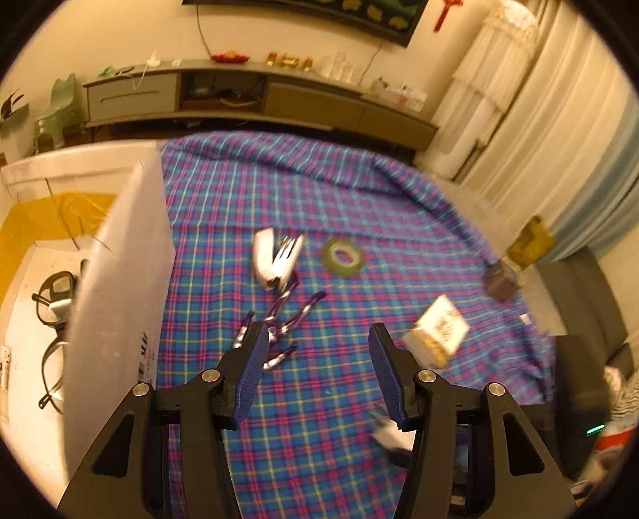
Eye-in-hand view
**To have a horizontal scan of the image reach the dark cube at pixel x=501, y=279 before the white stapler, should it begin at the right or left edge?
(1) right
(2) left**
(1)

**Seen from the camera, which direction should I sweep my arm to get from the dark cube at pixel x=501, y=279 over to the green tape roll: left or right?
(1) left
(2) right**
(1)

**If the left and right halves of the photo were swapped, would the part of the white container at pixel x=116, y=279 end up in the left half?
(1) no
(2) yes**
(1)

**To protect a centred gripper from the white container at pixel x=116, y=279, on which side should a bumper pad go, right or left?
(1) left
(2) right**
(1)

